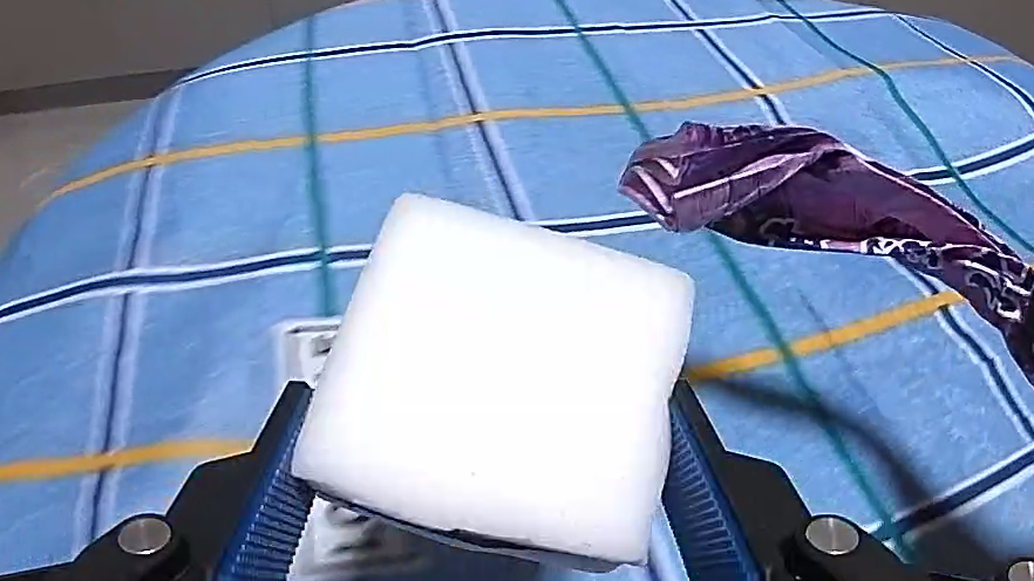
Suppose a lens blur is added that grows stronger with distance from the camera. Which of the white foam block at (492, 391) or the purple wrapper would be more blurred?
The purple wrapper
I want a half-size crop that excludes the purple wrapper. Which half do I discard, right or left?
Right
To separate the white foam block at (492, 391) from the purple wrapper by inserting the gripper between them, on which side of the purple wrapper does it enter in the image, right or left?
Left
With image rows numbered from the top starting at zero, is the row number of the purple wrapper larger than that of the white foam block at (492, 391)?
No
